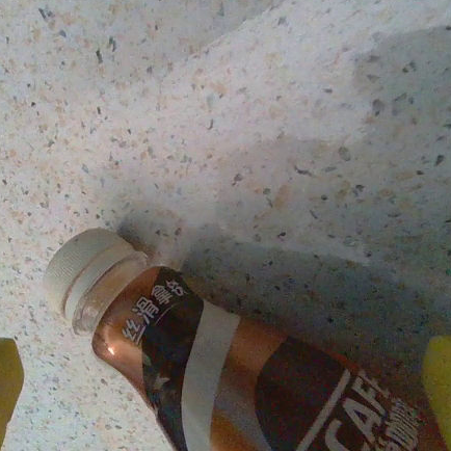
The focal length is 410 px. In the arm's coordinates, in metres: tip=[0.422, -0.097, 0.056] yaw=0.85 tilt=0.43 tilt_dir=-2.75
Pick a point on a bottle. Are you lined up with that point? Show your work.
Bottle: pixel (223, 369)
Spot straight below the gripper: (271, 277)
Error right in the picture ≈ -0.002 m
Error up in the picture ≈ -0.008 m
Picture right, in the arm's axes = (cos(yaw), sin(yaw)) = (cos(0.85), sin(0.85)) = (0.660, 0.751)
Picture up, in the arm's axes = (-sin(yaw), cos(yaw)) = (-0.751, 0.660)
Move = error right × picture right + error up × picture up = -0.002 × (0.660, 0.751) + (-0.008) × (-0.751, 0.660) = (0.005, -0.007) m
New position = tip + move = (0.422, -0.097) + (0.005, -0.007) = (0.427, -0.104) m
Distance to move = √(0.005² + (-0.007)²) = 0.009 m
Lined up (within 0.02 m)? 0.009 < 0.02, so yes
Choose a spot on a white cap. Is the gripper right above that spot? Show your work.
White cap: pixel (89, 269)
Spot straight below the gripper: (271, 277)
Error right in the picture ≈ -0.050 m
Error up in the picture ≈ 0.007 m
Picture right, in the arm's axes = (cos(yaw), sin(yaw)) = (cos(0.85), sin(0.85)) = (0.660, 0.751)
Picture up, in the arm's axes = (-sin(yaw), cos(yaw)) = (-0.751, 0.660)
Move = error right × picture right + error up × picture up = -0.050 × (0.660, 0.751) + 0.007 × (-0.751, 0.660) = (-0.038, -0.033) m
New position = tip + move = (0.422, -0.097) + (-0.038, -0.033) = (0.384, -0.130) m
Distance to move = √((-0.038)² + (-0.033)²) = 0.050 m
Lined up (within 0.02 m)? 0.050 ≥ 0.02, so no
